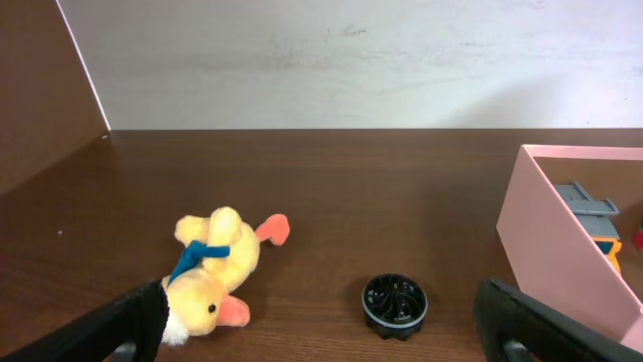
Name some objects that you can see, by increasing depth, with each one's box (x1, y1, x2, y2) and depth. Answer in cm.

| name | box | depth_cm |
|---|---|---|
| pink box | [497, 145, 643, 353] | 24.0 |
| black round grinder | [362, 274, 429, 341] | 26.1 |
| yellow duck plush toy | [163, 207, 289, 345] | 26.2 |

